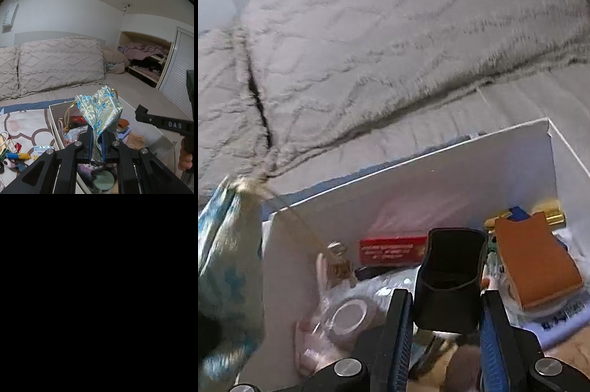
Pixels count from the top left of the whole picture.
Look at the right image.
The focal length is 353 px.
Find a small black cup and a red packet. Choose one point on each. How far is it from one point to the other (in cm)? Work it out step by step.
Small black cup: pixel (449, 281), depth ≈ 11.7 cm
Red packet: pixel (392, 248), depth ≈ 28.0 cm
Difference in the image plane ≈ 4.5 cm
Depth difference = 28.0 − 11.7 = 16.3 cm
Total distance = √(difference in the image plane² + depth difference²) = √(4.5² + 16.3²) = 16.9 cm
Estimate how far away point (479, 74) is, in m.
0.554
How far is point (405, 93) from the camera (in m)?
0.557
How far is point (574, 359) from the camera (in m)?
0.194
